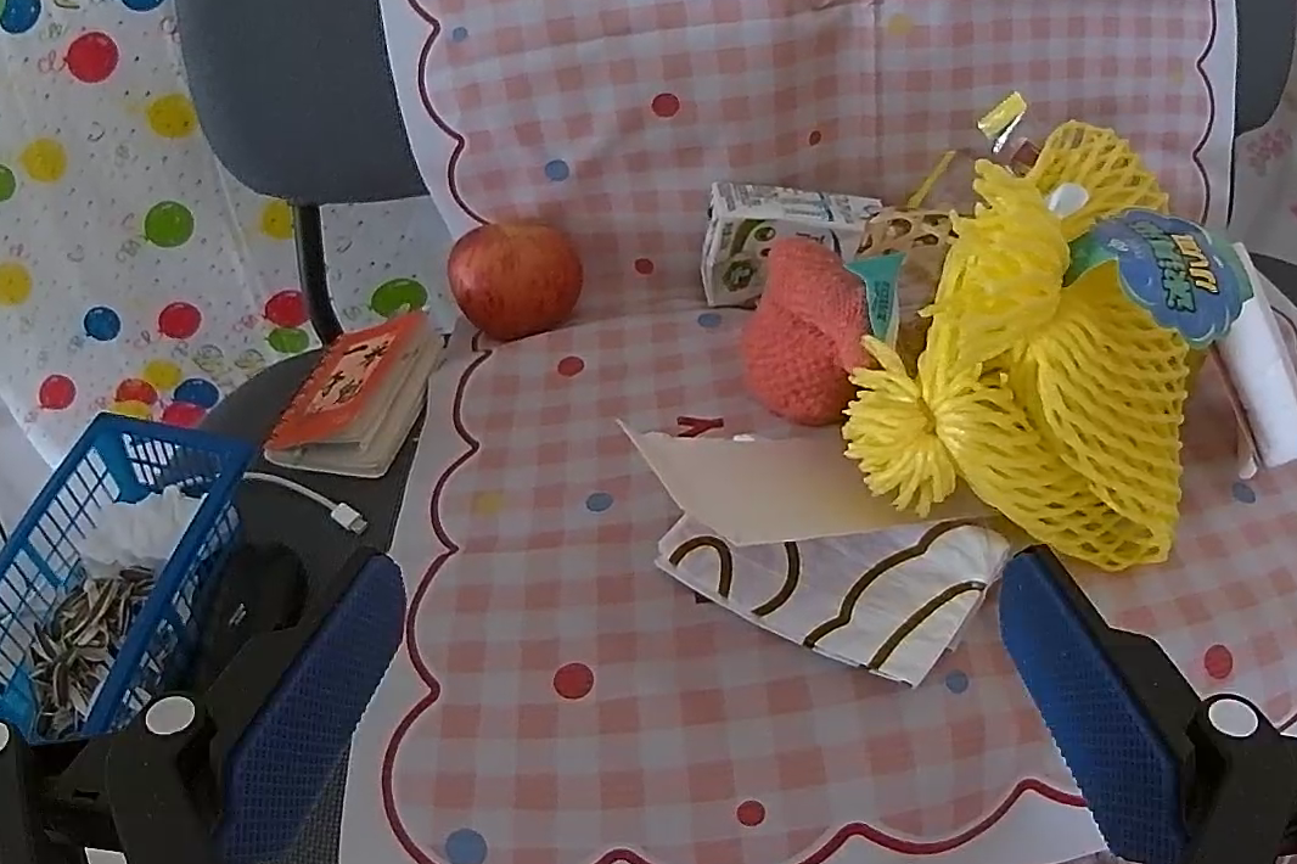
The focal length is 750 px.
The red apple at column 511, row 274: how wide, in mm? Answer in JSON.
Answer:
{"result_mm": 80}
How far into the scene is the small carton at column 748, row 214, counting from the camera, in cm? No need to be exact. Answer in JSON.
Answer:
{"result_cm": 42}
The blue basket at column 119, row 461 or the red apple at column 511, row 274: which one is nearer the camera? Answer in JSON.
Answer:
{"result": "blue basket"}
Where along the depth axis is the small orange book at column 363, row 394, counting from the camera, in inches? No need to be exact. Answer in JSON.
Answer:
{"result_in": 14}
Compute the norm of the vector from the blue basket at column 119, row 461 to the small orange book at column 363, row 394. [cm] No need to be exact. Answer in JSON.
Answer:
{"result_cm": 14}
